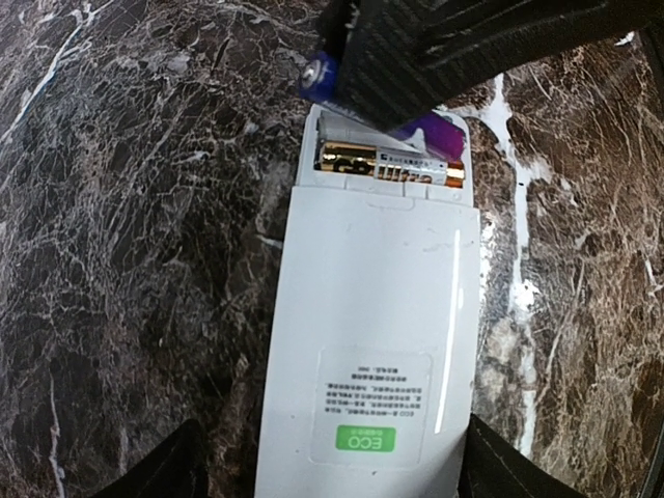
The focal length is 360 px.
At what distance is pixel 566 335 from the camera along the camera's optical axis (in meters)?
0.10

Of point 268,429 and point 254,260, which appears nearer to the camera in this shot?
point 268,429

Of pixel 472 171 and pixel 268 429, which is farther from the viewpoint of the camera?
pixel 472 171

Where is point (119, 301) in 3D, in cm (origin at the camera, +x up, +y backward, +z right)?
(-1.7, -10.6, -6.8)

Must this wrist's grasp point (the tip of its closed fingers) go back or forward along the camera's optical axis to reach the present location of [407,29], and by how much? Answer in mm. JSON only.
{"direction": "back", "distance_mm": 41}

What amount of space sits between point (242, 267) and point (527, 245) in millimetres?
96

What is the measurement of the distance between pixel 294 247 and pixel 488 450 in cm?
7.3

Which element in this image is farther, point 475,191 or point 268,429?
point 475,191

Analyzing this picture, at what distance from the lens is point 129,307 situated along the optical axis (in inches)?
4.15

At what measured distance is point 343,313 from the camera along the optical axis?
9.0 centimetres

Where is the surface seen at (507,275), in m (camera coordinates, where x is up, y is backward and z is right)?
(-0.008, -0.107, 0.061)

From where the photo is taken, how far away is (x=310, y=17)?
0.13m

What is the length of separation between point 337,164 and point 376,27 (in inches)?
2.03

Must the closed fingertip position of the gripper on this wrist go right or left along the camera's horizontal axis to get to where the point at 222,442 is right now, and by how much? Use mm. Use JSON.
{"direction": "left", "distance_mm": 33}

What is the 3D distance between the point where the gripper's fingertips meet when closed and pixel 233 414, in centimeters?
3.0

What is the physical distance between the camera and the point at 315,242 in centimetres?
9.4

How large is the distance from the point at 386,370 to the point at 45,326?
12.2cm

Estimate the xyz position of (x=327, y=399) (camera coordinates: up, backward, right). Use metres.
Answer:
(-0.038, -0.085, 0.001)

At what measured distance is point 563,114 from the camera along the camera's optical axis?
123 millimetres

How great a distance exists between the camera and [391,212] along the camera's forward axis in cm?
9.7

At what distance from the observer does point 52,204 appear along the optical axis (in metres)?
0.12

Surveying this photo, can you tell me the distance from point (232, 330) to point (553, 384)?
0.354ft

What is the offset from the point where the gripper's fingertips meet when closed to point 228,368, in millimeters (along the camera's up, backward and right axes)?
(18, -9, -31)

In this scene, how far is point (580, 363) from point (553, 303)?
0.03m

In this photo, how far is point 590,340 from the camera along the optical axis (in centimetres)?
10.1
